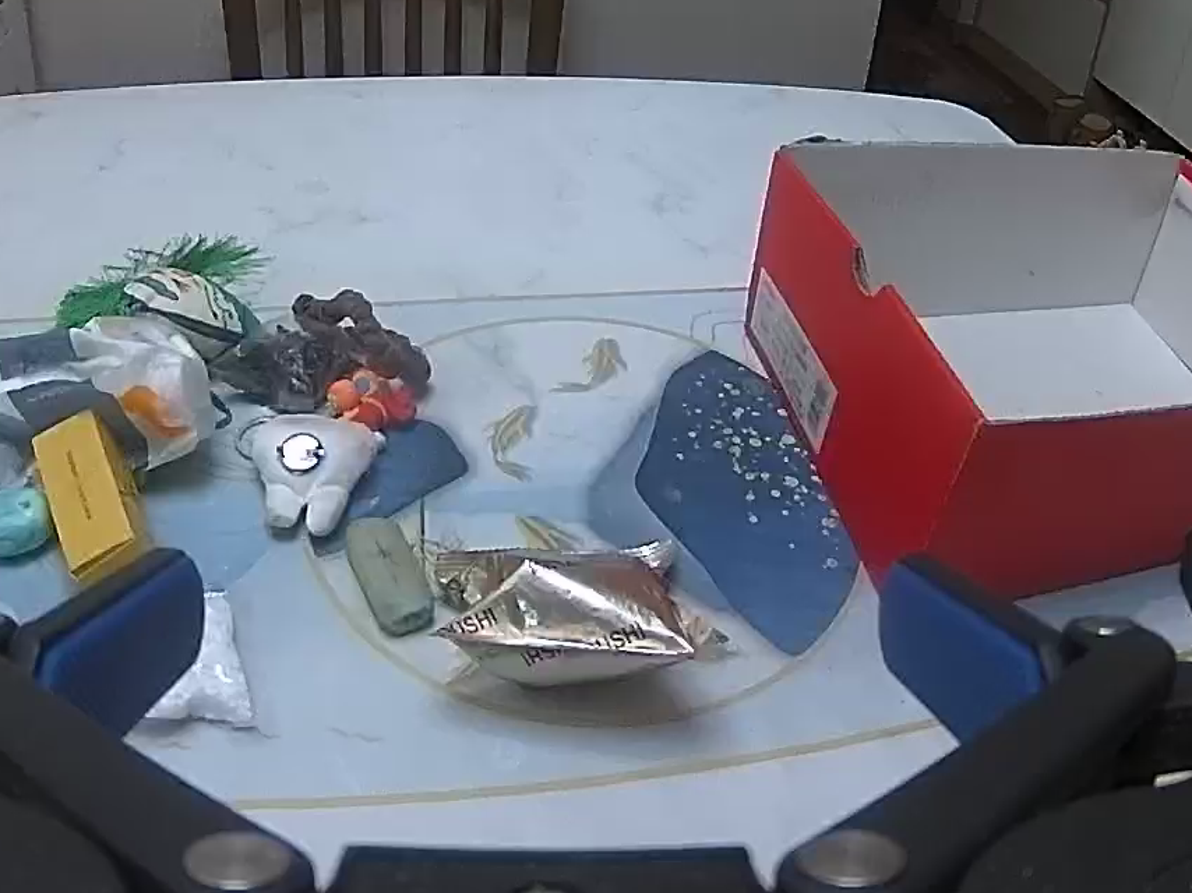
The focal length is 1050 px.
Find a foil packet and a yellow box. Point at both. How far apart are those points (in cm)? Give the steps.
Foil packet: pixel (543, 617), depth ≈ 33.7 cm
Yellow box: pixel (85, 477), depth ≈ 37.6 cm
Offset across the image ≈ 18.3 cm
Depth offset = 37.6 − 33.7 = 3.9 cm
Distance = √(offset across the image² + depth offset²) = √(18.3² + 3.9²) = 18.7 cm
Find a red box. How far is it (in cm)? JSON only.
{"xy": [1032, 357], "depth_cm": 54.4}
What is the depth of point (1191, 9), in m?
2.175
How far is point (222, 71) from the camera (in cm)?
141.2
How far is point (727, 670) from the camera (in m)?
0.373
